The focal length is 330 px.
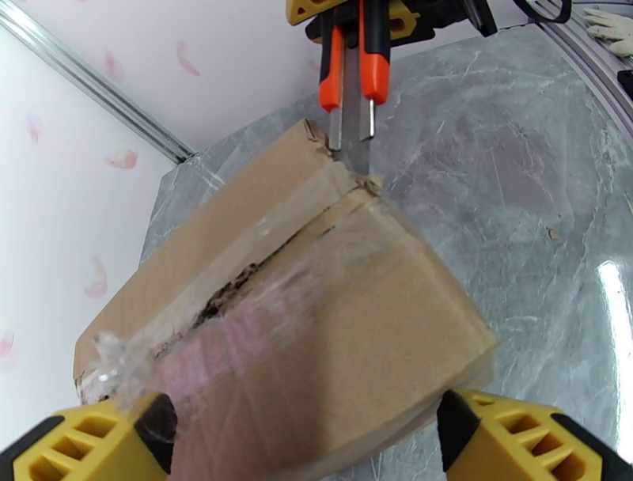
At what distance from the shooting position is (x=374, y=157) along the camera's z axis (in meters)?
0.339

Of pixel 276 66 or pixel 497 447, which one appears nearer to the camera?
pixel 497 447

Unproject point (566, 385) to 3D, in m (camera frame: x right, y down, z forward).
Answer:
(0.179, 0.096, 0.159)

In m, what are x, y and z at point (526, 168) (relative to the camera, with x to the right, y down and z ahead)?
(0.192, -0.070, 0.240)

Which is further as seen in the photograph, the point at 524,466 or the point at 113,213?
the point at 113,213

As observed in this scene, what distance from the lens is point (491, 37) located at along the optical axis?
1.051 ft

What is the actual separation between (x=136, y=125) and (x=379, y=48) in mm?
588

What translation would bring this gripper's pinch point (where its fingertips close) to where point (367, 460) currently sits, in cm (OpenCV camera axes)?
(4.3, 11.6, 12.4)

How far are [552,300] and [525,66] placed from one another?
0.906 ft

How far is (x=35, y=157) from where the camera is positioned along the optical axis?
36.4 centimetres

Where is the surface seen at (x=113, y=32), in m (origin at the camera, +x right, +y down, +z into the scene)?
(-0.334, -0.366, 0.391)

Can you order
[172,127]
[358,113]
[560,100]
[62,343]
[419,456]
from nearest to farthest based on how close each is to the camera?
1. [358,113]
2. [419,456]
3. [560,100]
4. [62,343]
5. [172,127]

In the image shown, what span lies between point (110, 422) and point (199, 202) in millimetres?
449

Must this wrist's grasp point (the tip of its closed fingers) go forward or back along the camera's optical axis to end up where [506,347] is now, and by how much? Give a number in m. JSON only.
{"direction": "forward", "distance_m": 0.108}

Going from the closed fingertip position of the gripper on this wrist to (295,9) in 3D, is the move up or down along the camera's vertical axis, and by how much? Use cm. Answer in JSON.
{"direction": "up", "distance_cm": 16.7}

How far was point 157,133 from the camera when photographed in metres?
0.580

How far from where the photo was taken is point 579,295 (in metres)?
0.178

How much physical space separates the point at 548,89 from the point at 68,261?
0.666 m

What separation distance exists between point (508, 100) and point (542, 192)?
0.121 m

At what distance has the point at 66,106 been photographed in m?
0.422

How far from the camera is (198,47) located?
44.8cm

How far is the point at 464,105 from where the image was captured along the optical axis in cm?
30.2

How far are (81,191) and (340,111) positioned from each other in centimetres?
49.9

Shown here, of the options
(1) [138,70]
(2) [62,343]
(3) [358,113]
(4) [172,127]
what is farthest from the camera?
(4) [172,127]

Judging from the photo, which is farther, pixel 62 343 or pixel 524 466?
pixel 62 343

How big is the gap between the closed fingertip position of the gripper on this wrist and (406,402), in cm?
2.7

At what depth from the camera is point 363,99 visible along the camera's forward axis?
0.121m
